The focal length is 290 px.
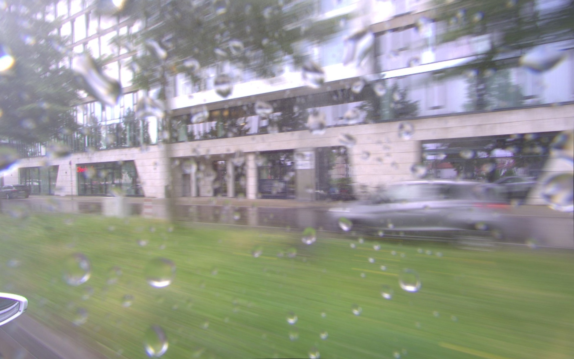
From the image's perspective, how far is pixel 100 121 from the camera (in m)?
31.1

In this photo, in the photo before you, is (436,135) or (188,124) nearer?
(436,135)

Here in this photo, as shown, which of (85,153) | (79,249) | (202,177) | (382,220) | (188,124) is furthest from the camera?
(85,153)

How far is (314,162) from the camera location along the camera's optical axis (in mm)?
4381

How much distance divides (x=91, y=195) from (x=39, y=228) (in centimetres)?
2714

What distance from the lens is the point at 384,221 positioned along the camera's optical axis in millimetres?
6575

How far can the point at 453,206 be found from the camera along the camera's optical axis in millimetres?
6008

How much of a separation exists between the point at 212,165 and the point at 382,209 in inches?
864

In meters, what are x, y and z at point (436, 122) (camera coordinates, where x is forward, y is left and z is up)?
(16.02, -8.11, 3.29)

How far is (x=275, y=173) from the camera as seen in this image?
81.5ft

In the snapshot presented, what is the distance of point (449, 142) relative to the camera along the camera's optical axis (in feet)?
52.1

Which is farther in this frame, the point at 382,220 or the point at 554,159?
the point at 554,159

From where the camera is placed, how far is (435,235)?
5504 mm

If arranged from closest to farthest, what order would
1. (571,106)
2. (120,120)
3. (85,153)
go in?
(571,106) → (120,120) → (85,153)

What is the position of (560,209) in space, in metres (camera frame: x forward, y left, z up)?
(12.96, -12.09, -1.02)

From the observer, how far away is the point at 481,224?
5730mm

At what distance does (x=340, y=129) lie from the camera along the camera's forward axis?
18.6 meters

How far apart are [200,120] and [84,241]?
22.6 m

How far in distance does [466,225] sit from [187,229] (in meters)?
6.20

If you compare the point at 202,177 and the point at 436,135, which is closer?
the point at 436,135

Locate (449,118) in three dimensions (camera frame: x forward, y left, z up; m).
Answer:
(15.72, -8.70, 3.40)

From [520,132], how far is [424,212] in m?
12.1

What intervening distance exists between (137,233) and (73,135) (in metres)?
9.11
